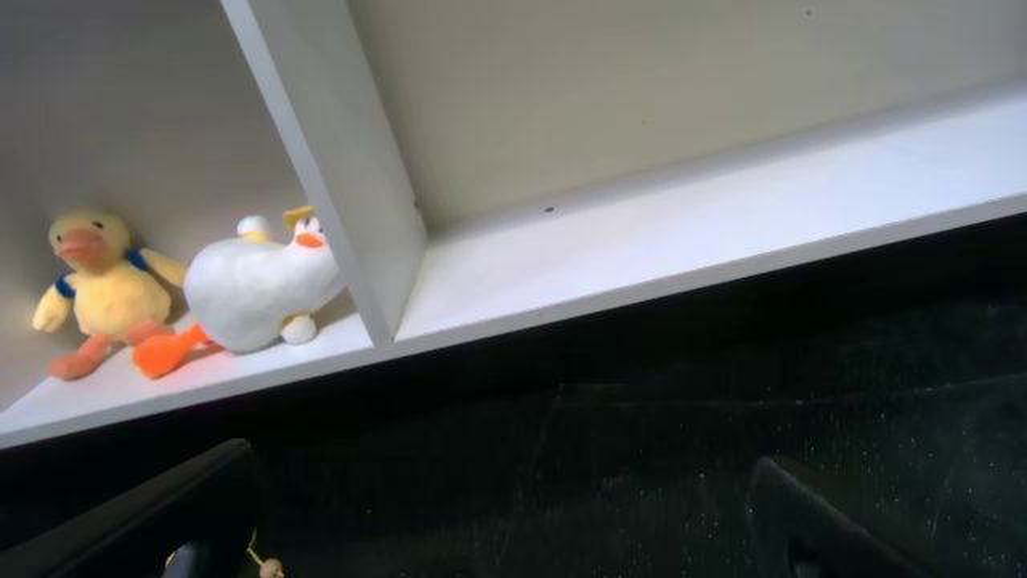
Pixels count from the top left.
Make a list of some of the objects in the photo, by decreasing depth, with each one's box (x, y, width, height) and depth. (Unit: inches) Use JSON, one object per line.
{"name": "yellow plush duck", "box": [32, 212, 154, 169], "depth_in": 16.2}
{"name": "white plush duck", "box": [133, 207, 209, 172], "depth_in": 13.0}

